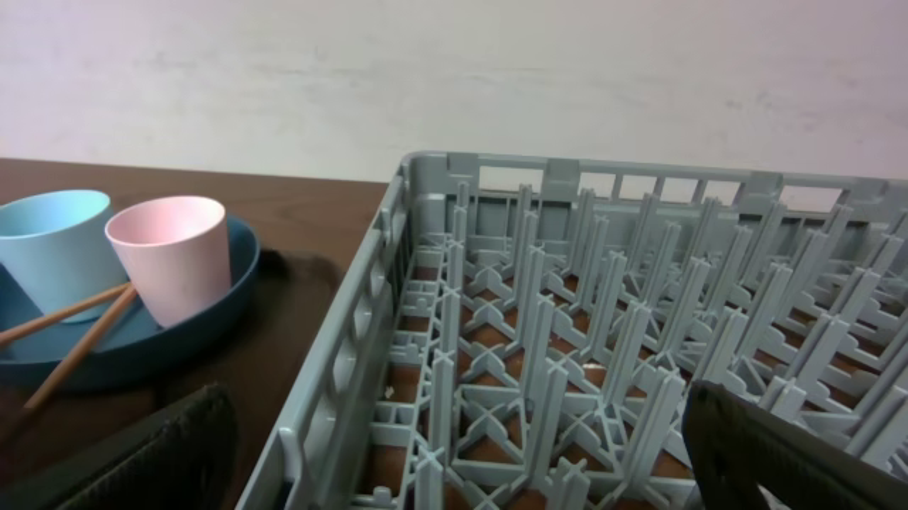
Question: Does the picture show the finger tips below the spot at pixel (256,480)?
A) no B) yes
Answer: A

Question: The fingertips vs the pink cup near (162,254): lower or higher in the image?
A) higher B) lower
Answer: B

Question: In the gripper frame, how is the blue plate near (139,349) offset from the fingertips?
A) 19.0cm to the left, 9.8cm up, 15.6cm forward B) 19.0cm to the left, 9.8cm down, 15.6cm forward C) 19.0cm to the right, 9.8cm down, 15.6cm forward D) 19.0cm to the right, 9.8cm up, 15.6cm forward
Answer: B

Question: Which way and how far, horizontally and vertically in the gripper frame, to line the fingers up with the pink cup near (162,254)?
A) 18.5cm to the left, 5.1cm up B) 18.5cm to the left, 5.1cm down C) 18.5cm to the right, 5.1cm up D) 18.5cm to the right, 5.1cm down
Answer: B

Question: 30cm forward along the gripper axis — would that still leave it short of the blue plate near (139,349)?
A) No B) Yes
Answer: A

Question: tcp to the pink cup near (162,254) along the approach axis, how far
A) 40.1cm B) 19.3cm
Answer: B

